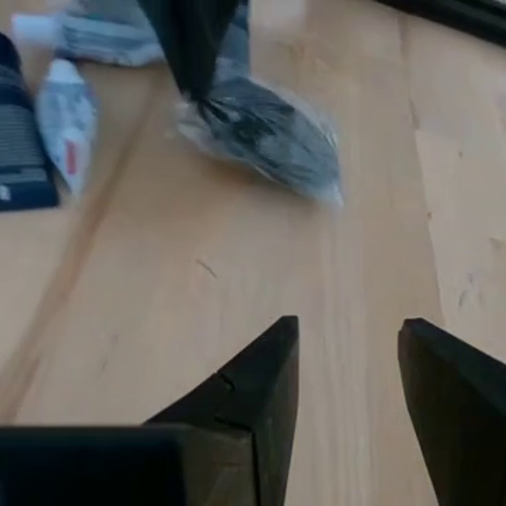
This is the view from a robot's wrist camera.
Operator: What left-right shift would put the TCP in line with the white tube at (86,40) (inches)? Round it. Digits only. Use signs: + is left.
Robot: +6
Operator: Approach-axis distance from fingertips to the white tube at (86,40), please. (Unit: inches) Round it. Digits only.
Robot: 8
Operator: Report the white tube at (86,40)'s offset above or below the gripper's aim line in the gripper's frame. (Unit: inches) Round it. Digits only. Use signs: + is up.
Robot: +3
